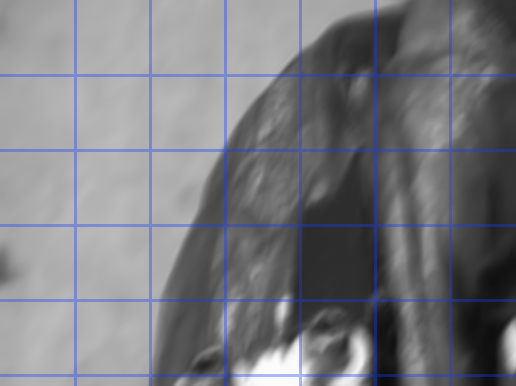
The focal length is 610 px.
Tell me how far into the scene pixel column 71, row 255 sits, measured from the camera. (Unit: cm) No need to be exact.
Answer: 65 centimetres
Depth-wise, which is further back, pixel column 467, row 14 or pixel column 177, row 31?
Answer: pixel column 177, row 31
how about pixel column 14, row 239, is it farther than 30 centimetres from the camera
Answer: yes
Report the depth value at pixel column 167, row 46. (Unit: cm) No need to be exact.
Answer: 86 centimetres
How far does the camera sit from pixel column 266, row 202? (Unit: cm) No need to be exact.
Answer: 17 centimetres
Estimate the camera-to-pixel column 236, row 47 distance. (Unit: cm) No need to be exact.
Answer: 84 centimetres
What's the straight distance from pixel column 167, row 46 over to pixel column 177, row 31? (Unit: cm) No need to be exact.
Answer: 3 centimetres
